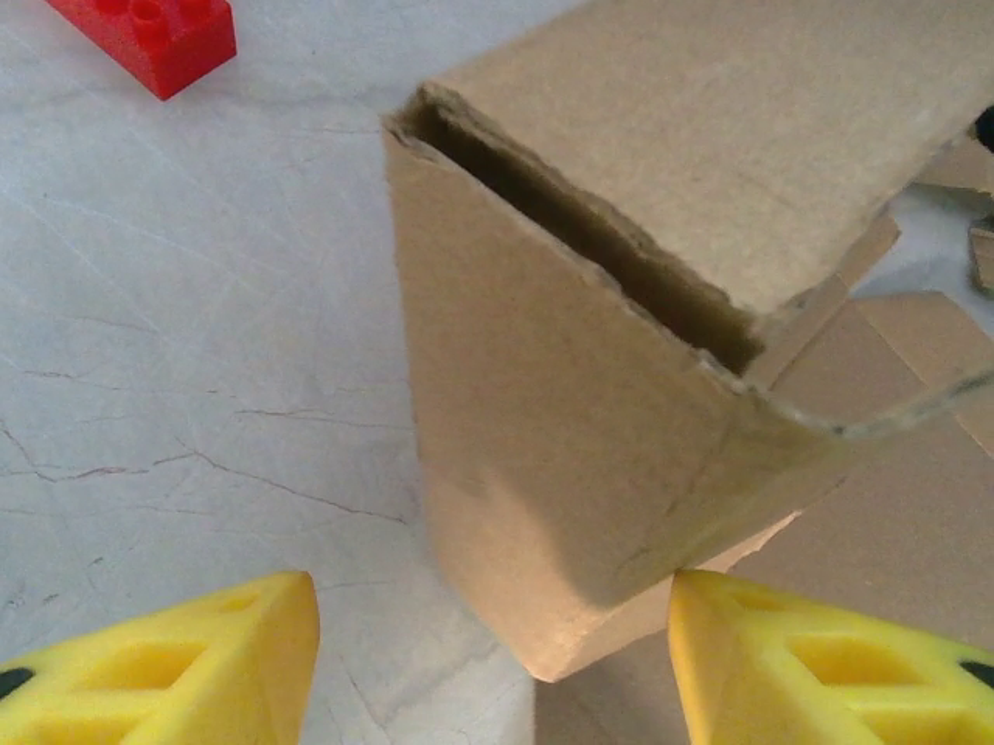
Question: To reach the box seen at [629, 190], does the cardboard seen at [895, 547] need to go left or right, judging by the image?
Answer: left

Question: Does the red block seen at [166, 42] need moving right or left to be centred horizontally in the frame?
Answer: right

Question: So to get the cardboard seen at [895, 547] to the box seen at [629, 190], are we moving it closer to the camera or farther from the camera?
Answer: closer

Question: versus the box seen at [629, 190], is the red block seen at [166, 42] farther or closer in camera depth?
Answer: farther

Question: When the red block seen at [166, 42] is moved to the box seen at [629, 190], is the motion up or down in the image?
Answer: down

